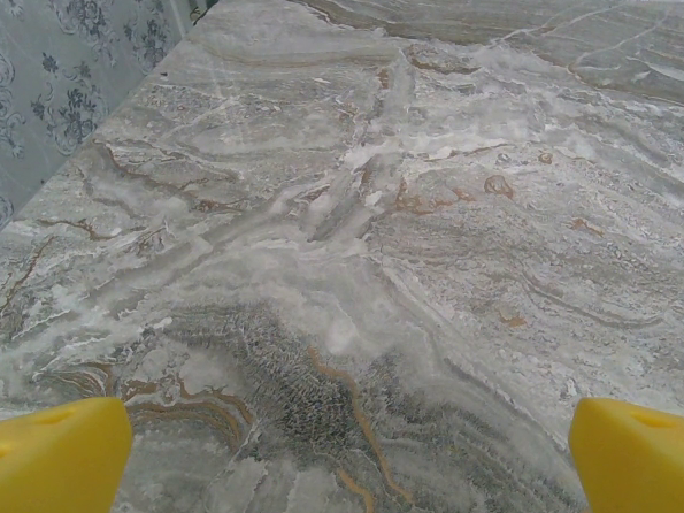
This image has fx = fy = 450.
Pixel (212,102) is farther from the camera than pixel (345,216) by 0.07 meters.
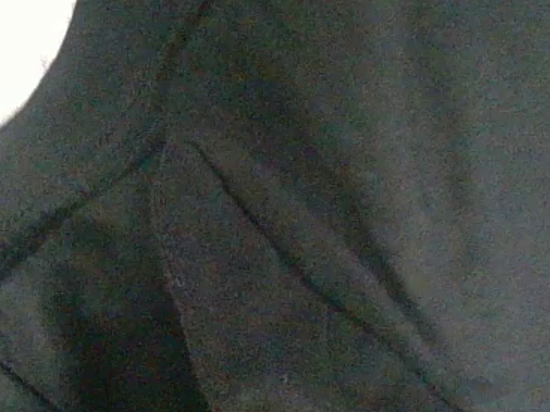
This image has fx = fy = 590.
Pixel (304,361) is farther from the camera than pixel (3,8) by 0.04 meters.
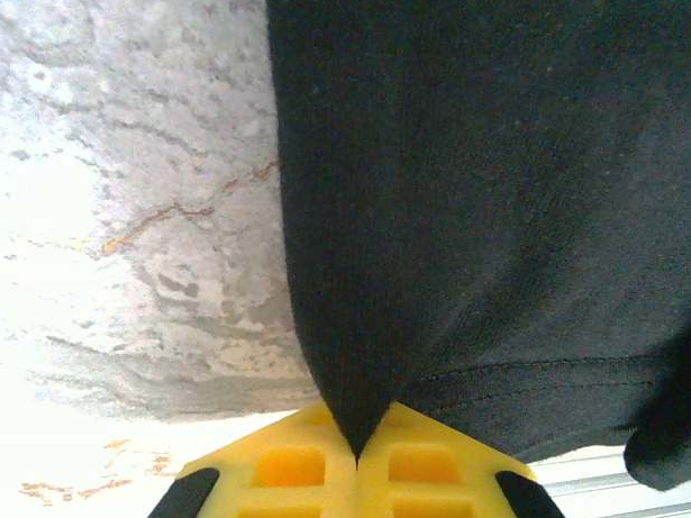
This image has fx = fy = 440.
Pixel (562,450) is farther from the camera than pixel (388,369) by 0.05 meters.
